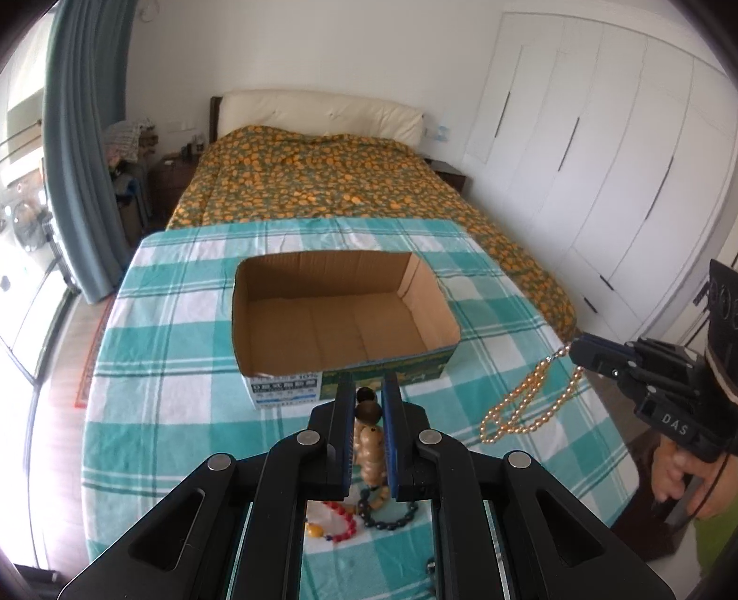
distance between the empty cardboard box seen at x=340, y=320 and the checked bench seen at x=179, y=324 (mm): 270
sensor-to-empty cardboard box seen at x=340, y=320 distance (mm): 470
the surface at x=549, y=310 camera range (mm): 1122
excess range of the surface at x=515, y=123 relative to the surface at x=480, y=318 (mm): 1407
distance from camera to the surface at x=163, y=270 (mm): 477
depth of the checked bench seen at x=179, y=324 (mm): 397
closest to lens, the surface at x=571, y=331 or the surface at x=454, y=141: surface at x=571, y=331
the surface at x=561, y=323 camera distance (mm): 1123
